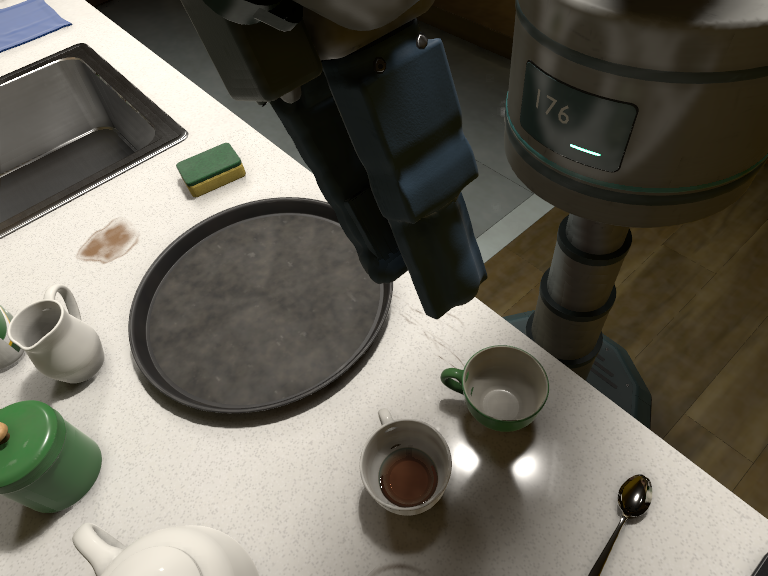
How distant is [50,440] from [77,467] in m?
0.055

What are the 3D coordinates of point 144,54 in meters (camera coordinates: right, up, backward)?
(-0.531, 0.518, -1.174)

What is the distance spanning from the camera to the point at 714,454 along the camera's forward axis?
1.412 metres

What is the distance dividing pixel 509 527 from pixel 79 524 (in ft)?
1.459

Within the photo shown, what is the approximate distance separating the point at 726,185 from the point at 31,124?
1.382 metres

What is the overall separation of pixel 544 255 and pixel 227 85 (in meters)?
1.821

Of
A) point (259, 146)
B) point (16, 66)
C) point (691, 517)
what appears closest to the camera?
point (691, 517)

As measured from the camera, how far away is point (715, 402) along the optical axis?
1.498 metres

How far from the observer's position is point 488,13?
9.016ft

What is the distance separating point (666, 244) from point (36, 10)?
79.99 inches

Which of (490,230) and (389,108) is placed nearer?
(389,108)

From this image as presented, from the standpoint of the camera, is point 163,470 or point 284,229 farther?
point 284,229

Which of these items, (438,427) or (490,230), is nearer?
(438,427)

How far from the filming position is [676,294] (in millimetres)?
1729

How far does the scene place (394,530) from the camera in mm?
523

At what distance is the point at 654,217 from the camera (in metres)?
0.651

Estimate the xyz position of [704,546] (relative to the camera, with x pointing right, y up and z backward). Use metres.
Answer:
(0.296, -0.239, -0.489)

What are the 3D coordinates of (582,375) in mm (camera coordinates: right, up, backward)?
(444, -196, -1183)

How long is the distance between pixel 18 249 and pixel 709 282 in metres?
1.883

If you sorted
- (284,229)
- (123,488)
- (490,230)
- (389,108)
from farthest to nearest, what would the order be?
(490,230) → (284,229) → (123,488) → (389,108)

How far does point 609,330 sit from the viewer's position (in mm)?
1672

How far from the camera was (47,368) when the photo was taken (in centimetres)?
61.8

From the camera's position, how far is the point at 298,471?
56.9 cm
